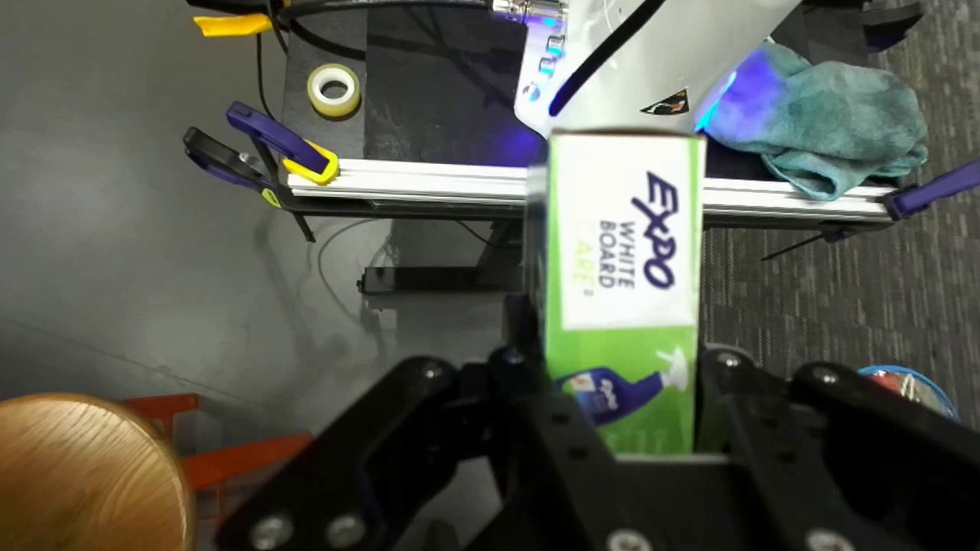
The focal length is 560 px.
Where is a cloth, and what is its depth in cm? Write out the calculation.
Location: (824, 117)
Edge pixels: (790, 182), (860, 67)
Span in pixels = √((860 − 790)² + (182 − 67)²) = 135 px
Physical span ≈ 12.0 cm
Distance = focal length × physical span / span in pixels = 560 × 12.0 / 135 = 49.8 cm
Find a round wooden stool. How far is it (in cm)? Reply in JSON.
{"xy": [96, 494], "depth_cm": 64.5}
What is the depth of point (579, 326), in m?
0.13
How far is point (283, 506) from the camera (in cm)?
8.2
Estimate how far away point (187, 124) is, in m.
1.50
